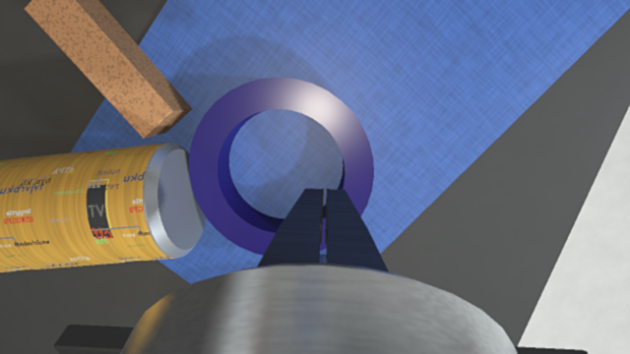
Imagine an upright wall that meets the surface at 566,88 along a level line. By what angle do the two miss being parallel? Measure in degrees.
90 degrees
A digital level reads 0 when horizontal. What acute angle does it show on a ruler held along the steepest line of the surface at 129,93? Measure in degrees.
0 degrees
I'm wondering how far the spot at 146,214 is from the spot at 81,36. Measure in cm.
10.3cm
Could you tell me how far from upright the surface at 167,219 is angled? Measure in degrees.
0 degrees
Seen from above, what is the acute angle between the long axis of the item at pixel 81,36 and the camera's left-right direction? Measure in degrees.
51 degrees
